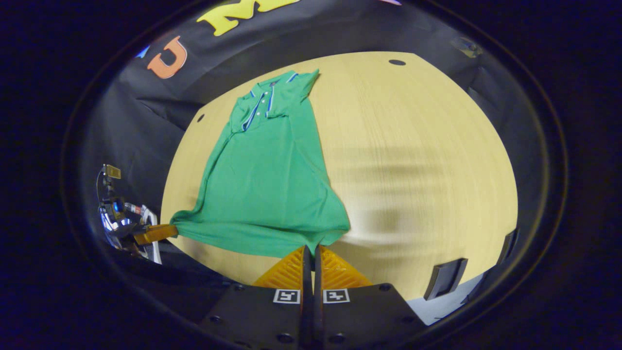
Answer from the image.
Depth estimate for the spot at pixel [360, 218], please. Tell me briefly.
About 183 mm.

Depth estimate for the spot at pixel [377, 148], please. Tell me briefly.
About 208 mm.

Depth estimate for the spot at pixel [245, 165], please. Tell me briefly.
About 292 mm.

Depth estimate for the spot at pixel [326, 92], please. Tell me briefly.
About 300 mm.

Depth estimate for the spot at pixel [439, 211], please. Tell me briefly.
About 146 mm.

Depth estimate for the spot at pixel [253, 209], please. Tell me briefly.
About 245 mm.

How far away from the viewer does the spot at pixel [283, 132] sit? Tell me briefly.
About 288 mm from the camera.

